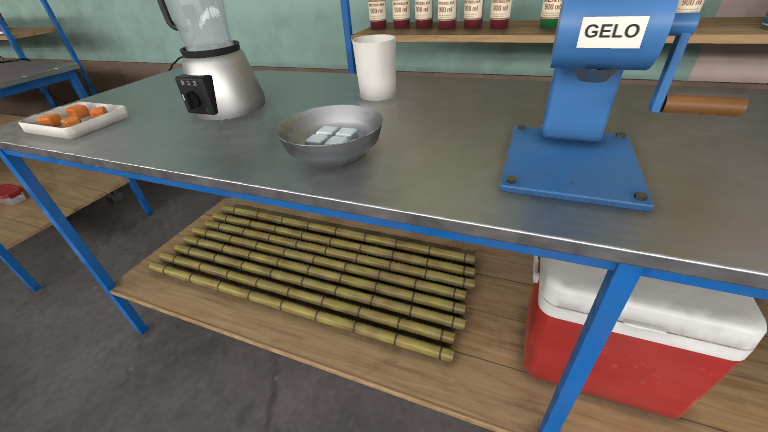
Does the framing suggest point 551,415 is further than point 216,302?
No

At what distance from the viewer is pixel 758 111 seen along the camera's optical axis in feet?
2.364

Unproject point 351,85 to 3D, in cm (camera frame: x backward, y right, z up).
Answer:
(-105.8, -9.8, 39.2)

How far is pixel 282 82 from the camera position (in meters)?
1.135

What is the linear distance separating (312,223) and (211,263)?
0.411 metres

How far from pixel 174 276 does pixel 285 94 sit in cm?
78.9

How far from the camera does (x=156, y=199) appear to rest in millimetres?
2275

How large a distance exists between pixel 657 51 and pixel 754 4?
4.268 feet

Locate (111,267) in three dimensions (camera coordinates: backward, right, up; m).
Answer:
(-1.766, -1.368, -0.258)

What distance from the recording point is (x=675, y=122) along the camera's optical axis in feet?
2.309

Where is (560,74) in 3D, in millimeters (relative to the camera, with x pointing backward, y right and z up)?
(-581, 291, 234)

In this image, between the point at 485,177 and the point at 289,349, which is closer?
the point at 485,177

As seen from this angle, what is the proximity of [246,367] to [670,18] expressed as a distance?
1.431 meters

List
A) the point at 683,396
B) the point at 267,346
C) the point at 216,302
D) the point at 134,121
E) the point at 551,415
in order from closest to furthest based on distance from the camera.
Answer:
1. the point at 551,415
2. the point at 683,396
3. the point at 134,121
4. the point at 267,346
5. the point at 216,302

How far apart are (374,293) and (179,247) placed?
81.8 centimetres

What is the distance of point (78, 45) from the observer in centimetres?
251.1

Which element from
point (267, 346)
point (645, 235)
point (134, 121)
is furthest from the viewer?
point (267, 346)

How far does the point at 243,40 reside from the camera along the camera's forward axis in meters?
1.997

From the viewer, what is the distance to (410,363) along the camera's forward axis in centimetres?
96.8

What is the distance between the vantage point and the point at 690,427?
799 millimetres

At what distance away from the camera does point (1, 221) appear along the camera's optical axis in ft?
5.554

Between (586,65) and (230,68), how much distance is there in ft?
2.507

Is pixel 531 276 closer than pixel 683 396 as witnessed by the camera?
No
